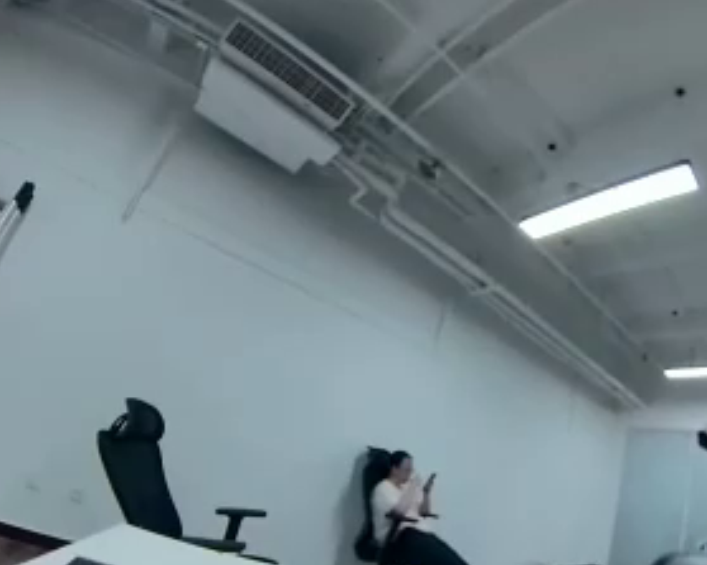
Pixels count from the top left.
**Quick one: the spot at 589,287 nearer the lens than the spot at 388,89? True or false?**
false

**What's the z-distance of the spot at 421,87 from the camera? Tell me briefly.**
It's about 2.50 m away.

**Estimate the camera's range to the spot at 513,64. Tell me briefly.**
The depth is 2.16 m.

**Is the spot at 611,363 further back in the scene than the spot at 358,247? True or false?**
true

